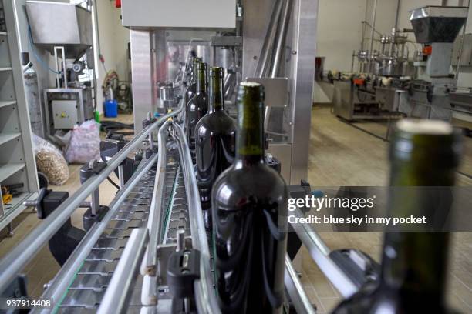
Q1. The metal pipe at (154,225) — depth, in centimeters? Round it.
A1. 154 cm from the camera.

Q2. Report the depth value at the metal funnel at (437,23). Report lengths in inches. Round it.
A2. The metal funnel at (437,23) sits about 192 in away.

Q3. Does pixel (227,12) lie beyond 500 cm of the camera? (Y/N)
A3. N

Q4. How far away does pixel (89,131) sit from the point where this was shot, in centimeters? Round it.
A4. That's 504 cm.

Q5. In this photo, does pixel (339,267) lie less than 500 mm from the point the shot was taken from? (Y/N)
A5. N

